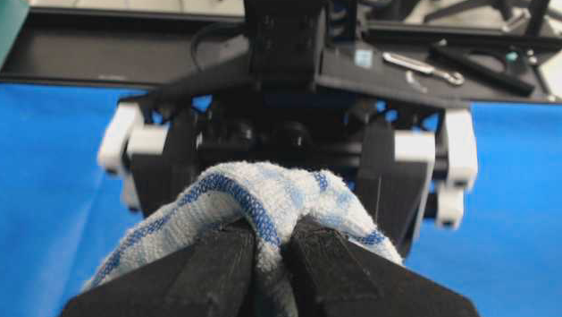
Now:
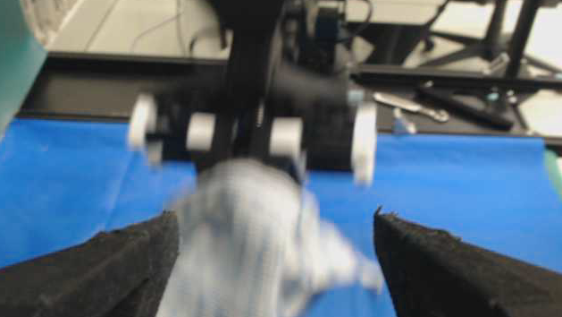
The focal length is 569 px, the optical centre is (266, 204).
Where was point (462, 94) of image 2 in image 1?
[479, 54]
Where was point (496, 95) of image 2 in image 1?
[515, 54]
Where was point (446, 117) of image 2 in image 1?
[461, 80]
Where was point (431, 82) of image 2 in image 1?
[445, 40]
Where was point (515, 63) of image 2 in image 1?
[538, 19]
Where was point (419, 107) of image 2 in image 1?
[433, 69]
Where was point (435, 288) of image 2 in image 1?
on the gripper
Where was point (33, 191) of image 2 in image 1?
[14, 165]
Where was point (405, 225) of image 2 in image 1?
on the gripper
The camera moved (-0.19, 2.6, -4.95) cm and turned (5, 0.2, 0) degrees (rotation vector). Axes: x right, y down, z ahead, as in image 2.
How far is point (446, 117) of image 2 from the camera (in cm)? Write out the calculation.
Match in image 1: (461, 80)
Lens distortion: small
Corrected for the turn = (461, 80) rotated by (-5, -0.2, 0) degrees = (456, 131)
Parallax in y = 131 - 117 = 14 px
Pixels from centre = 131 - 204 = -73 px
Depth = (focal length * move down - pixels from centre * move ahead) / parallax = (569 * 2.6 - (-73) * (-4.95)) / 14 = (1479.4 - 361.35) / 14 = 1118.05 / 14 = 79.9 cm
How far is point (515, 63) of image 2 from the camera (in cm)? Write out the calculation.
Match in image 1: (538, 19)
Lens distortion: small
Corrected for the turn = (538, 19) rotated by (-5, -0.2, 0) degrees = (529, 73)
Parallax in x = 529 - 515 = 14 px
Pixels from centre = 529 - 266 = 263 px
Depth = (focal length * move right - pixels from centre * move ahead) / parallax = (569 * (-0.19) - 263 * (-4.95)) / 14 = (-108.11 - (-1301.85)) / 14 = 1193.74 / 14 = 85.3 cm
